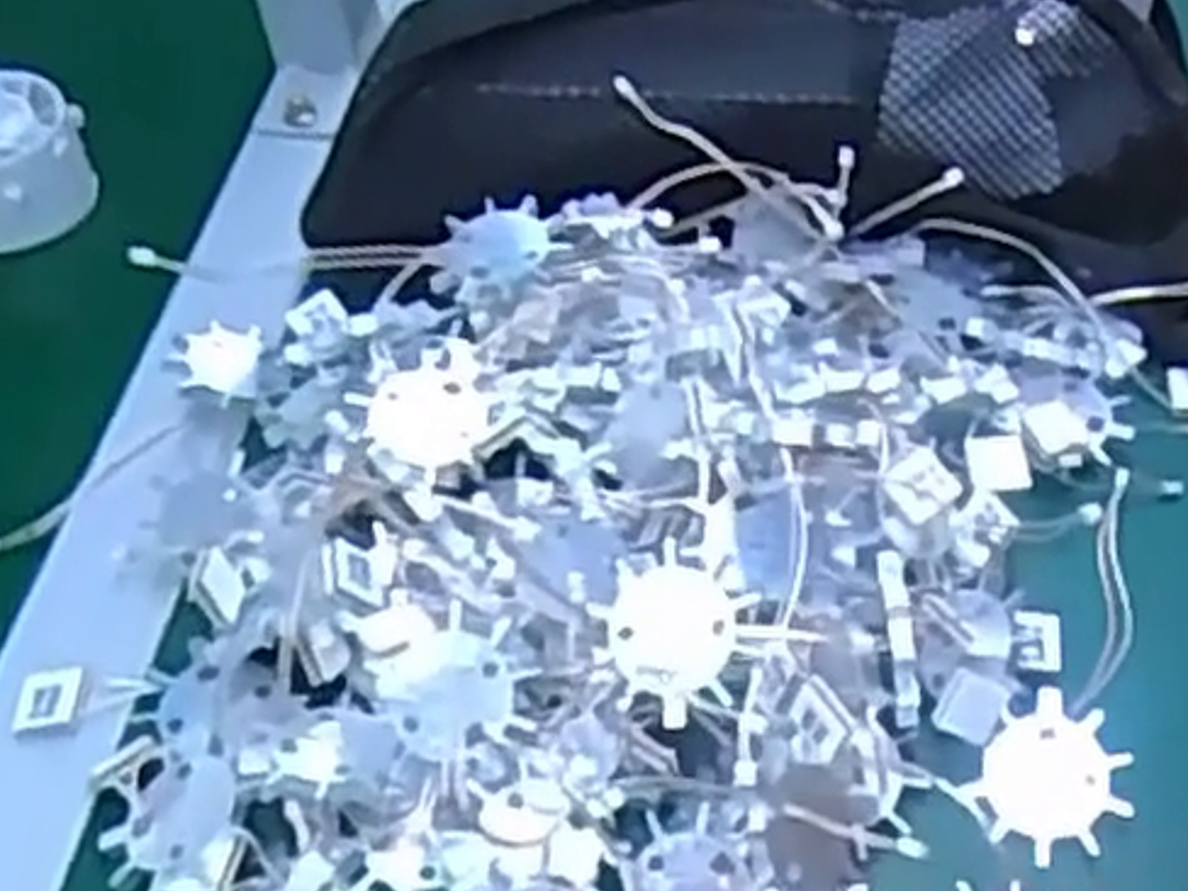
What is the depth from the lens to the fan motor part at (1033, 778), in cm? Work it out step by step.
Edge pixels: (1103, 717), (988, 836)
Physical size across the view ≈ 4.1 cm
Apparent size = sqrt((1103 - 988)^2 + (836 - 717)^2) = 165 px
Focal length ≈ 1680 px
Depth = focal length * physical size / apparent size = 1680 * 4.1 / 165 = 41.7 cm
